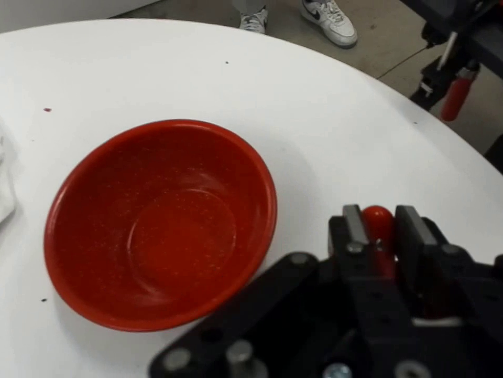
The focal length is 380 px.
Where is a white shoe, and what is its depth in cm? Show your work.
Pixel: (252, 21)
Edge pixels: (240, 18), (266, 20)
Size in the image = √((266 − 240)² + (20 − 18)²) = 26 px
Physical size ≈ 9.9 cm
Depth = focal length × physical size ÷ size in the image = 380 × 9.9 ÷ 26 = 144.7 cm
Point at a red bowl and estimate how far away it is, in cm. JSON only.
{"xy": [161, 221], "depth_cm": 33.3}
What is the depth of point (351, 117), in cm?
38.0
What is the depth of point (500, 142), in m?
0.494
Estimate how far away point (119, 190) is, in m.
0.315
